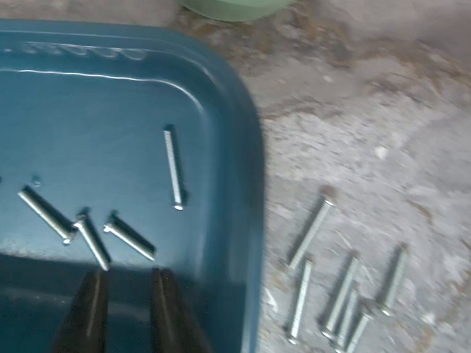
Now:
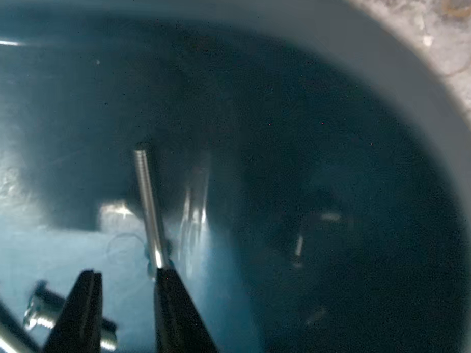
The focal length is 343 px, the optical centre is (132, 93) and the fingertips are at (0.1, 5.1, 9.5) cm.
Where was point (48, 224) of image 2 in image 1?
[119, 174]
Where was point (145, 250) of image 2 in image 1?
[170, 194]
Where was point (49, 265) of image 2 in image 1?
[118, 199]
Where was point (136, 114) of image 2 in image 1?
[164, 114]
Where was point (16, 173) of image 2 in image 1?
[105, 144]
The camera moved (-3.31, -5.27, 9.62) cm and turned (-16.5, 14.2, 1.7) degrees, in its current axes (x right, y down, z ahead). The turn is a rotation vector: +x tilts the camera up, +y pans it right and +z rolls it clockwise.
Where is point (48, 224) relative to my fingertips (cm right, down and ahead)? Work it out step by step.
Match in image 1: (119, 174)
Lens distortion: small
Without the rotation = (119, 174) rotated by (16.5, -14.2, -1.7) degrees = (33, 76)
Shift in y = 76 - 224 = -148 px
Pixels from centre = 76 - 93 = -17 px
Depth = (focal length * move down - pixels from centre * move ahead) / shift = (343 * (-5.27) - (-17) * 9.62) / (-148) = (-1807.61 - (-163.54)) / (-148) = -1644.07 / (-148) = 11.1 cm
Right of the camera ≈ -2.7 cm
Down from the camera ≈ 4.0 cm
From the fingertips = (right, down, depth) - fingertips = (-2.7, 4.0, 11.1) - (0.1, 5.1, 9.5) = (-2.8, -1.1, 1.6) cm
Would the fingertips close on that exact spot? no
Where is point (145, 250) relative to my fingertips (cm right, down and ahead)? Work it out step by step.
Match in image 1: (170, 194)
Lens distortion: small
Without the rotation = (170, 194) rotated by (16.5, -14.2, -1.7) degrees = (86, 92)
Shift in y = 92 - 250 = -158 px
Pixels from centre = 92 - 93 = -1 px
Depth = (focal length * move down - pixels from centre * move ahead) / shift = (343 * (-5.27) - (-1) * 9.62) / (-158) = (-1807.61 - (-9.62)) / (-158) = -1797.99 / (-158) = 11.4 cm
Right of the camera ≈ 0.4 cm
Down from the camera ≈ 4.9 cm
From the fingertips = (right, down, depth) - fingertips = (0.4, 4.9, 11.4) - (0.1, 5.1, 9.5) = (0.3, -0.2, 1.9) cm
Would the fingertips close on that exact spot? no
